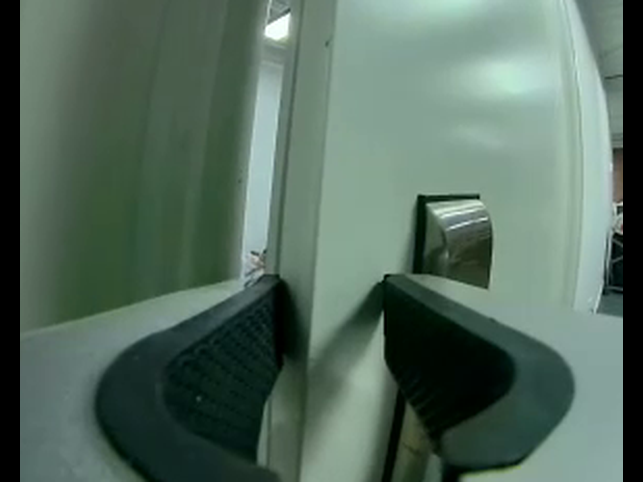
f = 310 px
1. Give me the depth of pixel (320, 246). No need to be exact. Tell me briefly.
The camera is 4 inches from pixel (320, 246).
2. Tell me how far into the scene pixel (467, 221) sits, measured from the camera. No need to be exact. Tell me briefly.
I'd estimate 5 inches.
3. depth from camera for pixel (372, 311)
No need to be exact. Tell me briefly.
About 4 inches from the camera.
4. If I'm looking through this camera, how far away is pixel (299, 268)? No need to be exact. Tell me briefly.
Close to 4 inches.
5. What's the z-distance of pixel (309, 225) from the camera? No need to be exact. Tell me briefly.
4 inches or so.
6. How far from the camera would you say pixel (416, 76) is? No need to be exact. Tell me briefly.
Somewhere near 4 inches.
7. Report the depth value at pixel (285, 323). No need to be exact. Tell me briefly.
Looks like 4 inches.
